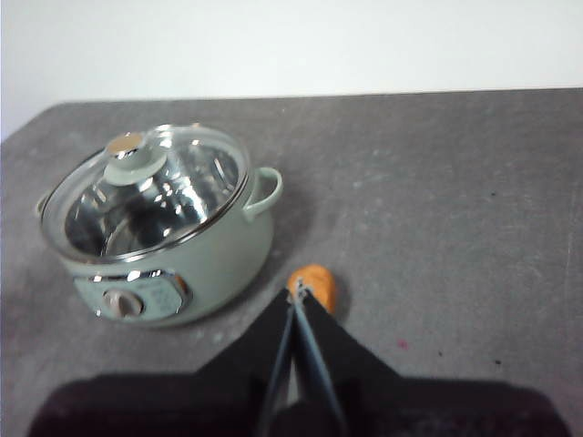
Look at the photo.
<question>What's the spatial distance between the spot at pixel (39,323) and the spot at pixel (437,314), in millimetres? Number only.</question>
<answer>490</answer>
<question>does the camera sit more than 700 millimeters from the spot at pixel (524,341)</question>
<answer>No</answer>
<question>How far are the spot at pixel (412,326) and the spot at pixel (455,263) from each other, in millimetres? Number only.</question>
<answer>100</answer>
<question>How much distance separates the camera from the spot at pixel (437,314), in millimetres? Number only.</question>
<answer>442</answer>
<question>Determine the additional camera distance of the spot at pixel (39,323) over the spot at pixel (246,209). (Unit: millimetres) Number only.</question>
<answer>88</answer>
